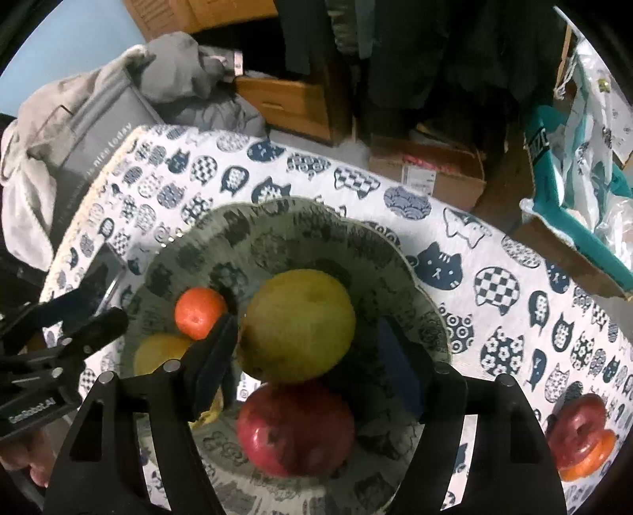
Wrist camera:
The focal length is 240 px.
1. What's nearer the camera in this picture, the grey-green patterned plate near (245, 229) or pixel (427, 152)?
grey-green patterned plate near (245, 229)
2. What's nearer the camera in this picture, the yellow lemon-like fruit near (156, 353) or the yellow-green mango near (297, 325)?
yellow-green mango
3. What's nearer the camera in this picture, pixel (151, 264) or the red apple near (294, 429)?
red apple near (294, 429)
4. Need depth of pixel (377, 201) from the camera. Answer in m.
0.189
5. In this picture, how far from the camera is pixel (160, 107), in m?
0.473
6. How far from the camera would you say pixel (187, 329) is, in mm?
164
